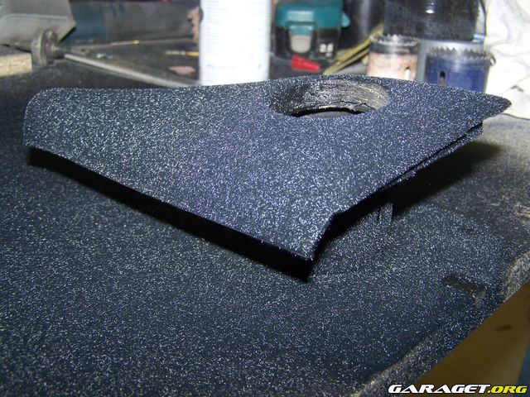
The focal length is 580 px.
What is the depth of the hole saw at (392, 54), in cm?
62.6
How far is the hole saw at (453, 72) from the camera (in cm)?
55.8
